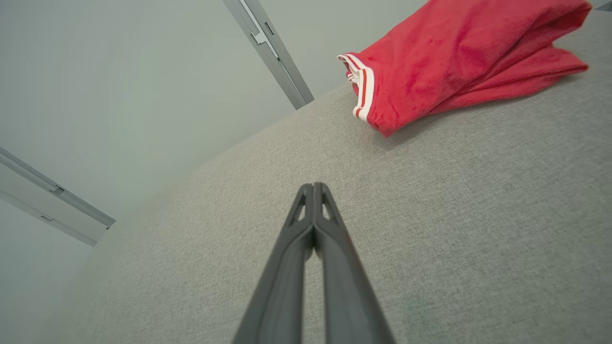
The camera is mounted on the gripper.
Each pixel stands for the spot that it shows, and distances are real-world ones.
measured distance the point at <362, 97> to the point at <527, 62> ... 138mm
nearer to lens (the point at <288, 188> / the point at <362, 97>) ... the point at <362, 97>
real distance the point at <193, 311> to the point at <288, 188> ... 156mm
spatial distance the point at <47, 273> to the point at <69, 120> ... 477mm
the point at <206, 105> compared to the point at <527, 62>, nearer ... the point at <527, 62>
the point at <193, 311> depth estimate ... 224mm
